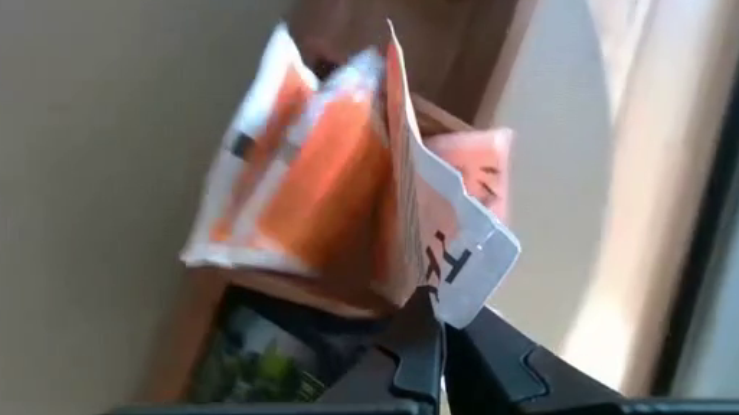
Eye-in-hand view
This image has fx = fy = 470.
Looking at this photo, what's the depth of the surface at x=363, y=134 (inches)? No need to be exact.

5 inches

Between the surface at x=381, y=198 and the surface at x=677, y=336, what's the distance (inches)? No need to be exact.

11 inches

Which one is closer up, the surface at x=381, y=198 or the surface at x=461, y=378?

the surface at x=461, y=378

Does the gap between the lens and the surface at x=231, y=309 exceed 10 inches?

no

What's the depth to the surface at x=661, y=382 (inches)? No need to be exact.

12 inches

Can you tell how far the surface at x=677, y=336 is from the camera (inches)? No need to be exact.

12 inches

